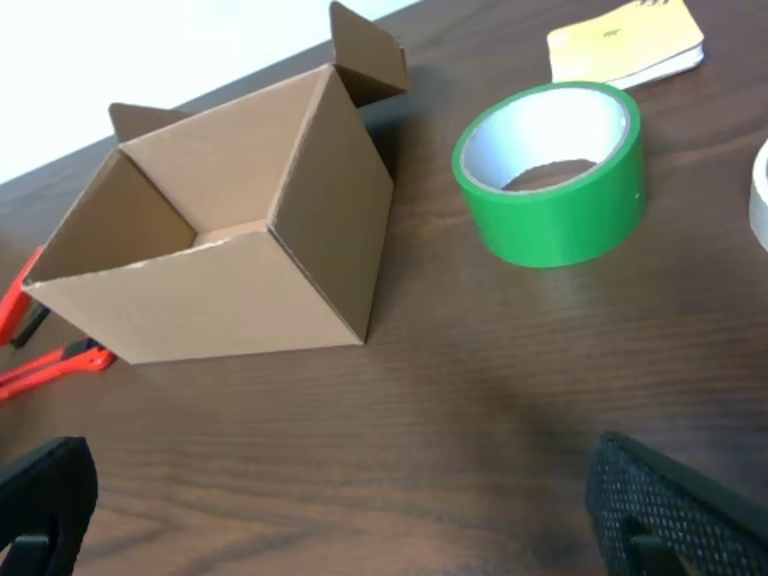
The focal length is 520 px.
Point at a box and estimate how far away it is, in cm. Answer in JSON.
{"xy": [210, 256], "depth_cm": 24.7}
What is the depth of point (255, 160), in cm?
37.3
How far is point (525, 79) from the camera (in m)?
0.376
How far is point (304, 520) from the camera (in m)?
0.243
